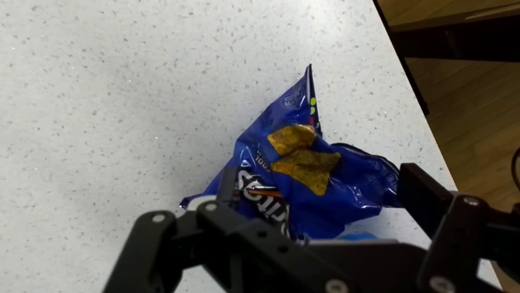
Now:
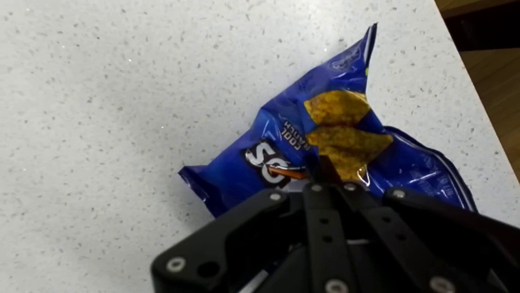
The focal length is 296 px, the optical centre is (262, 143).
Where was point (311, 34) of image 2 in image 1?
[285, 65]
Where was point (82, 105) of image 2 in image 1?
[88, 117]
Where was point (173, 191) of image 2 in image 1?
[165, 191]
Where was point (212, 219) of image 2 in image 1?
hidden
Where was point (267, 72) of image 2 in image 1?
[247, 95]
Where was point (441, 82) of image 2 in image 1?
[395, 109]
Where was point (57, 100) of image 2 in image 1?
[66, 112]
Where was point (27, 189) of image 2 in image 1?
[38, 186]
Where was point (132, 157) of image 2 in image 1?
[130, 162]
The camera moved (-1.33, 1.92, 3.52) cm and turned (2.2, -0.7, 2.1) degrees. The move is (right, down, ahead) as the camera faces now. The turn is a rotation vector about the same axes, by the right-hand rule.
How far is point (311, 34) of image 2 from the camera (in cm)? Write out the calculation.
Match in image 1: (285, 65)
Lens distortion: small
Without the rotation = (285, 65) rotated by (-2.2, 0.7, -2.1) degrees = (286, 76)
Shift in y = 76 - 34 = 42 px
Pixels from centre = 76 - 143 = -67 px
Depth = (focal length * move down - pixels from centre * move ahead) / shift = (296 * 1.92 - (-67) * 3.52) / 42 = (568.32 - (-235.84)) / 42 = 804.16 / 42 = 19.1 cm
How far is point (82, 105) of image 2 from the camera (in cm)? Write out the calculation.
Match in image 1: (88, 117)
Lens distortion: small
Without the rotation = (88, 117) rotated by (-2.2, 0.7, -2.1) degrees = (93, 135)
Shift in y = 135 - 105 = 30 px
Pixels from centre = 135 - 143 = -8 px
Depth = (focal length * move down - pixels from centre * move ahead) / shift = (296 * 1.92 - (-8) * 3.52) / 30 = (568.32 - (-28.16)) / 30 = 596.48 / 30 = 19.9 cm
